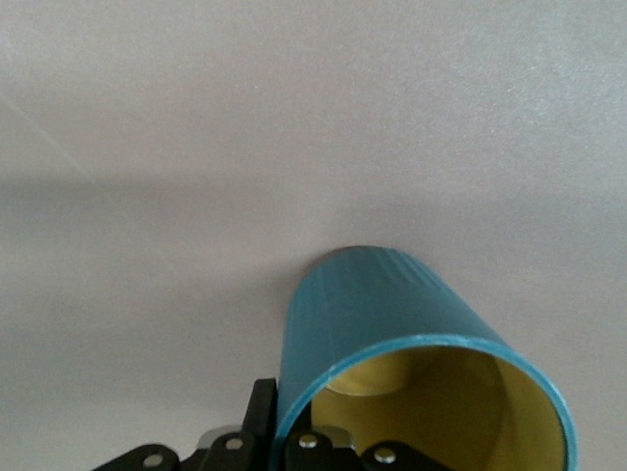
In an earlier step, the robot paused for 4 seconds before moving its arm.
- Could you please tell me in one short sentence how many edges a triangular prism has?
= A triangular prism has nine edges.
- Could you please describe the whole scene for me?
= A blue cup with a yellow interior is on a plain, light grey surface. Black gripper fingers with metal screws reach in from the bottom edge, on either side of the cup's wall. There are soft shadows on the surface and no other objects in view.
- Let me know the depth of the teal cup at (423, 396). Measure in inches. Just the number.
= 7.8
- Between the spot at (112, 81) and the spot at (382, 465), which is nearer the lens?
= spot at (382, 465)
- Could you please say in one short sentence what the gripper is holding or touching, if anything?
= The gripper is holding the wall of a blue cup at its rim.
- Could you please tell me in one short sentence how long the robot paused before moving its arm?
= The robot paused for 4 seconds.
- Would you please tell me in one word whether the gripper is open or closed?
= Closed
